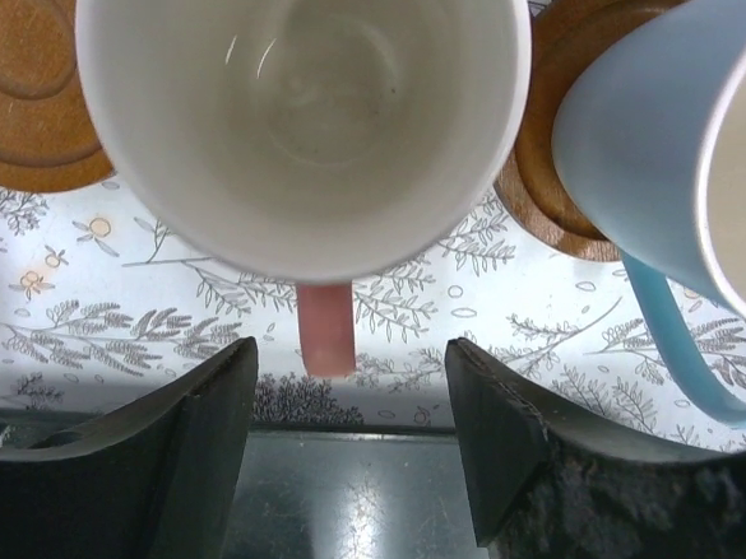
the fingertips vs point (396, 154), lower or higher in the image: lower
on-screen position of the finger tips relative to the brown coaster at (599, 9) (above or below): below
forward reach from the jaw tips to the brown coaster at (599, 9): 4.3in
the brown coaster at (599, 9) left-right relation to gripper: right
